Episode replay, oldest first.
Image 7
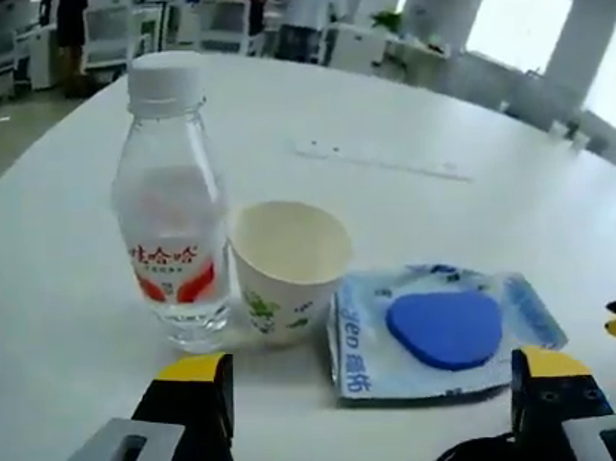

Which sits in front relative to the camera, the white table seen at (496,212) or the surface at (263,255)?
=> The surface at (263,255).
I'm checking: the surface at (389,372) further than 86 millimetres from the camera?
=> Yes.
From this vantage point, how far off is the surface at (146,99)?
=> 97 millimetres.
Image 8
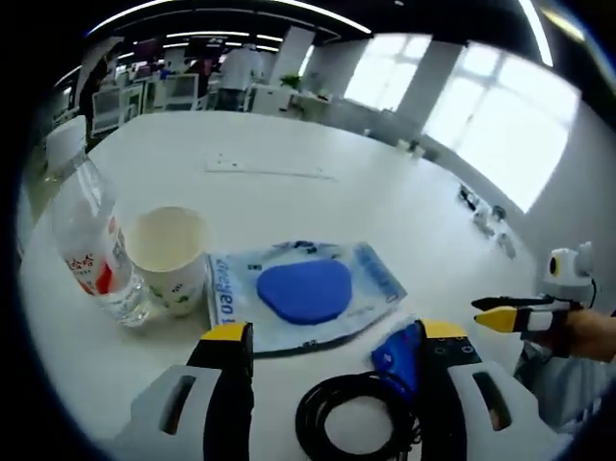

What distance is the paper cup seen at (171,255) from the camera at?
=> 144 millimetres.
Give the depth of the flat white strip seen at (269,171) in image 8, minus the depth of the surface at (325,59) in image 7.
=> -2317 millimetres.
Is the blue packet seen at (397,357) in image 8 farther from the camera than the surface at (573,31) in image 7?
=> No.
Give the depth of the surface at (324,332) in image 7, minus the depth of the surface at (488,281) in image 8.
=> -164 millimetres.
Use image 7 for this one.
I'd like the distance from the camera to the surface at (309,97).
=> 620 millimetres.
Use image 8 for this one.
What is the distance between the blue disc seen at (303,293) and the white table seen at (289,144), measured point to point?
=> 487 millimetres.
